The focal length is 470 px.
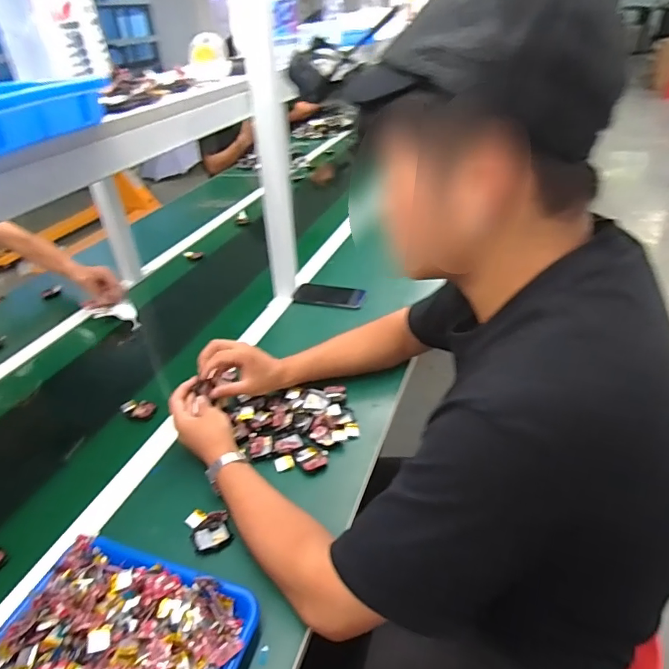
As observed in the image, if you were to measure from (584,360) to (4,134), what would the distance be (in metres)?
0.537

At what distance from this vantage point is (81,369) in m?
1.010

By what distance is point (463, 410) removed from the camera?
1.214 ft

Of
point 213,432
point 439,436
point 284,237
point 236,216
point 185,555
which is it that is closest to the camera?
point 439,436

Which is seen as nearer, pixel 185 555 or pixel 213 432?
pixel 185 555

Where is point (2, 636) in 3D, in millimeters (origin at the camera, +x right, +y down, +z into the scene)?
(-338, 308, 407)

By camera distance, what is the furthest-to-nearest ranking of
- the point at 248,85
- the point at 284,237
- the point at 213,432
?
the point at 284,237 → the point at 248,85 → the point at 213,432

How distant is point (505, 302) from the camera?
0.455m

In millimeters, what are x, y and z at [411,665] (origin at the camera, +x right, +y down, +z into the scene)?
(105, 451, 593)

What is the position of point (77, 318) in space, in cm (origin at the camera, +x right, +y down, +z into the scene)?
(-58.4, -3.3, 101.4)

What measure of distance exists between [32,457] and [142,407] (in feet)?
1.370

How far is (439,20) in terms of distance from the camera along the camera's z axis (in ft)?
1.343

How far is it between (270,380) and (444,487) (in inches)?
14.68

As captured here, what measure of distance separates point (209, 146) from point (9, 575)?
2.100 metres

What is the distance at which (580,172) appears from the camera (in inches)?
16.52

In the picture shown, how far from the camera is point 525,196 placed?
40.7 centimetres

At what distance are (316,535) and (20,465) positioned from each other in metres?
0.791

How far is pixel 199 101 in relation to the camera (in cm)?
76.3

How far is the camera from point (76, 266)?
3.260 ft

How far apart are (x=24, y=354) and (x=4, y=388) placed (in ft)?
0.299

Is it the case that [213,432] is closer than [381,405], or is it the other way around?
[213,432]

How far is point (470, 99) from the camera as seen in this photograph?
1.278 ft

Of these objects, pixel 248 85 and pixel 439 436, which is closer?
pixel 439 436
